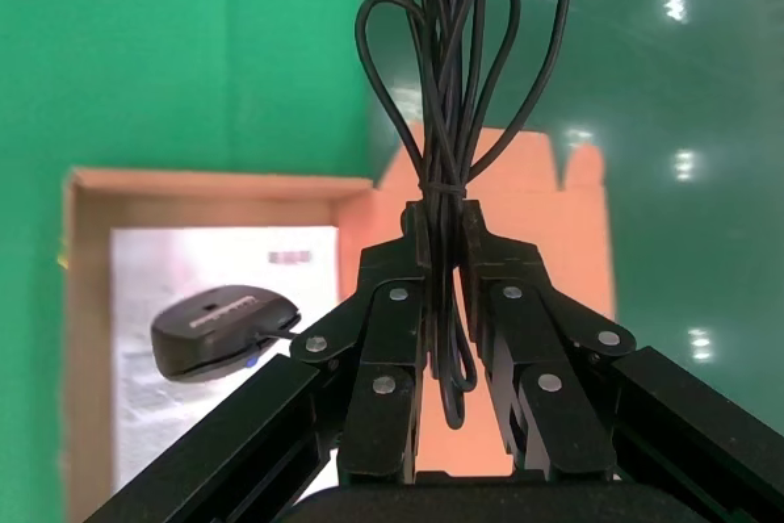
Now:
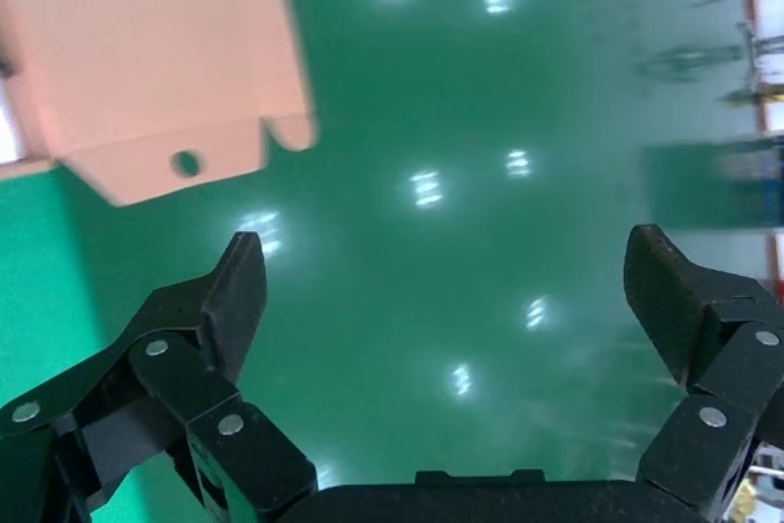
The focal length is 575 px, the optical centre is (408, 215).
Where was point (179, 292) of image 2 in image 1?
on the gripper
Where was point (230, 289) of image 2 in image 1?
on the gripper
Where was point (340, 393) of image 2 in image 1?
out of view
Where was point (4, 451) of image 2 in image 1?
on the gripper
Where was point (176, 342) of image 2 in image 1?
on the gripper
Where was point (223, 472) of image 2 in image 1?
on the gripper
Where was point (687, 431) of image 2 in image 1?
on the gripper
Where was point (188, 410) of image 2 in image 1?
on the gripper
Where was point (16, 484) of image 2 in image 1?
on the gripper
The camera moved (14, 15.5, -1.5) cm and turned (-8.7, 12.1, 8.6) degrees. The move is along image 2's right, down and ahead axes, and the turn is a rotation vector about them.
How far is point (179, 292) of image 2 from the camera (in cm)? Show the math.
In image 1: it moves with the camera, so can't triangulate
Estimated depth ≈ 12.0 cm
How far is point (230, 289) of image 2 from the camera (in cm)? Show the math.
In image 1: it moves with the camera, so can't triangulate
Estimated depth ≈ 12.4 cm
